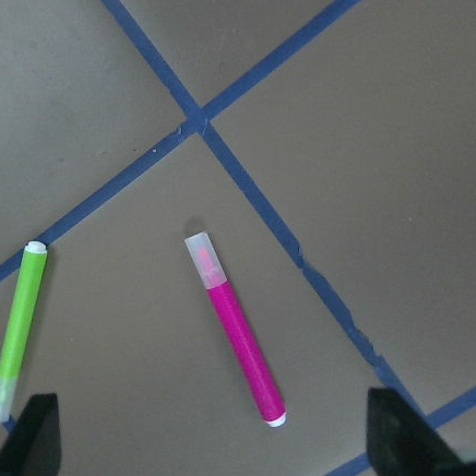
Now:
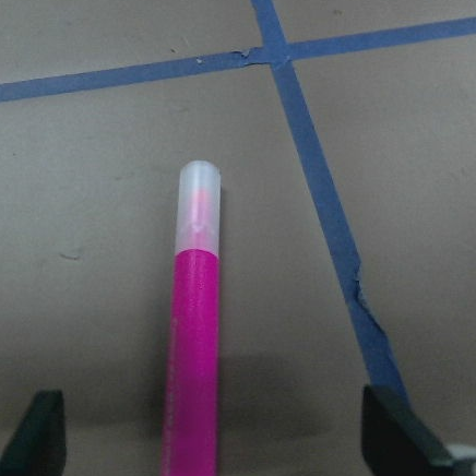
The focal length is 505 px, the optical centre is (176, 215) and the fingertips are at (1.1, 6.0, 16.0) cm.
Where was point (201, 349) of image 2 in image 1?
[243, 338]
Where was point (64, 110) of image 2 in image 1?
[99, 224]
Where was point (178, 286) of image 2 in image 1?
[217, 311]
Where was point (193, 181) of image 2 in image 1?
[195, 246]
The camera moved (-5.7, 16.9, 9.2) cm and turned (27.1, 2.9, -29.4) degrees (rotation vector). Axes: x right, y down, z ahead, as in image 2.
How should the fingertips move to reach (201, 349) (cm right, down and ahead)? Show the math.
In image 1: (243, 338)
Lens distortion: small
With the camera's turn undone = (243, 338) rotated by (-27.1, -2.9, 29.4) degrees = (72, 655)
Shift in y = 655 - 349 = 306 px
Pixels from centre = 655 - 215 = 440 px
Depth = (focal length * move down - pixels from centre * move ahead) / shift = (505 * 16.9 - 440 * 9.2) / 306 = (8534.5 - 4048) / 306 = 4486.5 / 306 = 14.7 cm
Right of the camera = (x - centre x) * depth / focal length = (201 - 176) * 14.7 / 505 = 0.7 cm
Down from the camera = (y - centre y) * depth / focal length = (349 - 215) * 14.7 / 505 = 3.9 cm
From the fingertips = (right, down, depth) - fingertips = (0.7, 3.9, 14.7) - (1.1, 6.0, 16.0) = (-0.4, -2.1, -1.3) cm
Would closing now pinch that exact spot? no
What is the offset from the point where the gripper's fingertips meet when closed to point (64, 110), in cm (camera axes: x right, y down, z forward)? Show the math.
In image 1: (99, 224)
Lens distortion: small
With the camera's turn undone = (99, 224) rotated by (-27.1, -2.9, 29.4) degrees = (4, 420)
Shift in y = 420 - 110 = 310 px
Pixels from centre = 420 - 215 = 205 px
Depth = (focal length * move down - pixels from centre * move ahead) / shift = (505 * 16.9 - 205 * 9.2) / 310 = (8534.5 - 1886) / 310 = 6648.5 / 310 = 21.4 cm
Right of the camera = (x - centre x) * depth / focal length = (64 - 176) * 21.4 / 505 = -4.7 cm
Down from the camera = (y - centre y) * depth / focal length = (110 - 215) * 21.4 / 505 = -4.4 cm
From the fingertips = (right, down, depth) - fingertips = (-4.7, -4.4, 21.4) - (1.1, 6.0, 16.0) = (-5.8, -10.4, 5.4) cm
Would closing now pinch that exact spot? no
